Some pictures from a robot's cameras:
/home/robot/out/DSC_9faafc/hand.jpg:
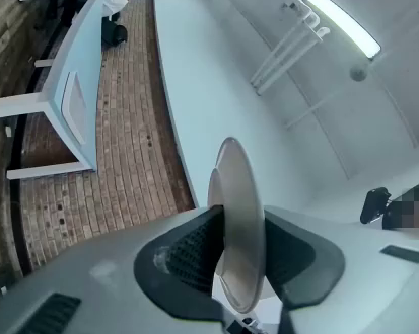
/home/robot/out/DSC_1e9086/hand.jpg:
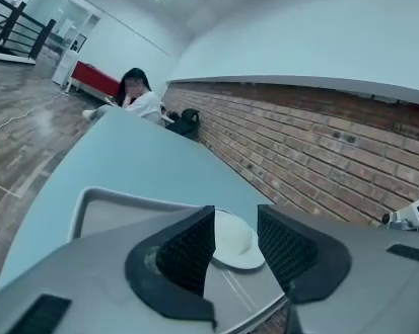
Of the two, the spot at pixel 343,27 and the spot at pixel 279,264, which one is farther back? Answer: the spot at pixel 343,27
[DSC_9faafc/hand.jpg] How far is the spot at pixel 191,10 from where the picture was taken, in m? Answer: about 2.19 m
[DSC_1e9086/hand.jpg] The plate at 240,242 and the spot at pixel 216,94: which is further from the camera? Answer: the spot at pixel 216,94
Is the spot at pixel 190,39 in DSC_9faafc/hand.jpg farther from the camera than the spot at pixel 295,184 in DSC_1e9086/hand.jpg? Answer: yes
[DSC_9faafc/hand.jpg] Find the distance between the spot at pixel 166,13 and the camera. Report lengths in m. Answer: about 1.83 m
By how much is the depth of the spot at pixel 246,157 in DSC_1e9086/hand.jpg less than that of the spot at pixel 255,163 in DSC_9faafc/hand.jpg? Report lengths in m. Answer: 0.62 m
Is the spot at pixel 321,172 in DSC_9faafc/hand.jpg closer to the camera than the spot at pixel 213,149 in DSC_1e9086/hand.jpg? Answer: no
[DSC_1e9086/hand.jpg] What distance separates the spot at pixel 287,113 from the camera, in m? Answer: about 0.82 m
